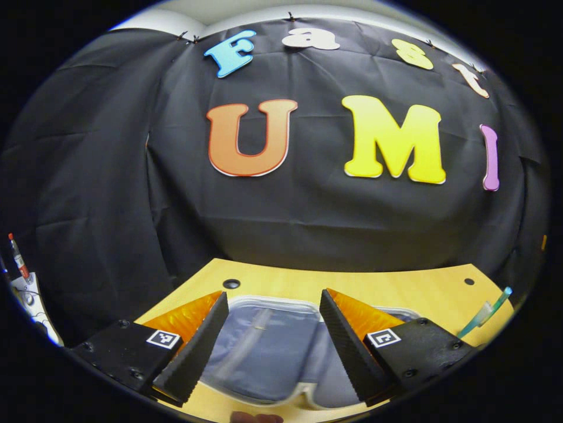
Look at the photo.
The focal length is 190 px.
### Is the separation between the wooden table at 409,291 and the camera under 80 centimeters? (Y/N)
Y

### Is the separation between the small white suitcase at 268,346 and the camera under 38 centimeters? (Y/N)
Y

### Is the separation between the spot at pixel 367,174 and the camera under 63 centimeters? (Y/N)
Y

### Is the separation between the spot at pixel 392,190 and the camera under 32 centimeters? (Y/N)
N

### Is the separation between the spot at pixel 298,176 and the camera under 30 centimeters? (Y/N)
N

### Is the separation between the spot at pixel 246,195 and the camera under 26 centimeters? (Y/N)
N

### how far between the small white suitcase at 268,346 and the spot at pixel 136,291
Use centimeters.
about 63 centimeters

